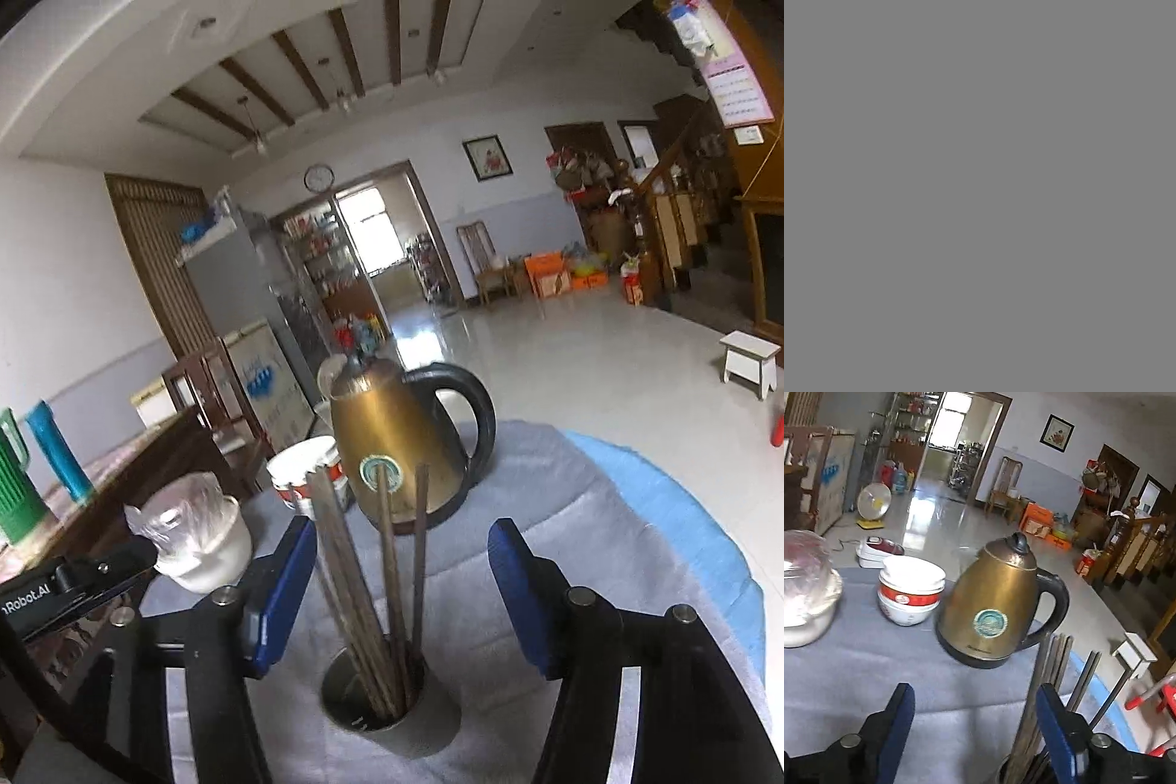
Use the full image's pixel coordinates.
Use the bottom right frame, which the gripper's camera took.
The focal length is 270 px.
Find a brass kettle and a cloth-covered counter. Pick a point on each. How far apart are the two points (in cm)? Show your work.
Brass kettle: at (995, 604), depth ≈ 42.0 cm
Cloth-covered counter: at (798, 670), depth ≈ 34.5 cm
Difference in the image plane ≈ 32.0 cm
Depth difference = 42.0 - 34.5 = 7.5 cm
Distance = sqrt(difference in the image plane^2 + depth difference^2) = sqrt(32.0^2 + 7.5^2) = 32.9 cm
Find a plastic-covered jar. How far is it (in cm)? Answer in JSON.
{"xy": [789, 594], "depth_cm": 30.8}
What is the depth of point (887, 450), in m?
3.10
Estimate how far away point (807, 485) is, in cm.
112.3
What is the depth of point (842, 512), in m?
2.28
